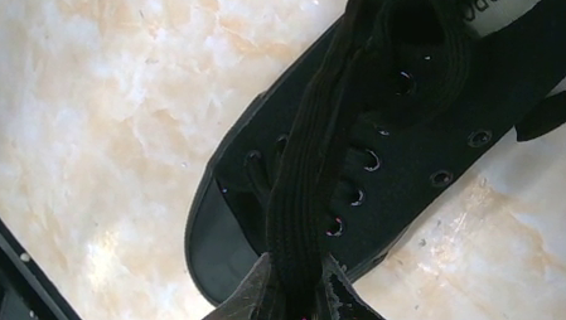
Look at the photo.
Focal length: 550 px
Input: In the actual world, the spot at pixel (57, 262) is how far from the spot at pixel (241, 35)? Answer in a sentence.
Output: The straight-line distance between the spot at pixel (57, 262) and the spot at pixel (241, 35) is 9.4 inches.
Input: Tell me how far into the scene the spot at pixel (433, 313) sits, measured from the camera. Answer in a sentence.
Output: Measured from the camera, the spot at pixel (433, 313) is 9.3 inches away.
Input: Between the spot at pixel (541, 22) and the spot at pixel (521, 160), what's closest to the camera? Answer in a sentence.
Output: Checking the spot at pixel (541, 22) against the spot at pixel (521, 160), the one with less depth is the spot at pixel (541, 22).
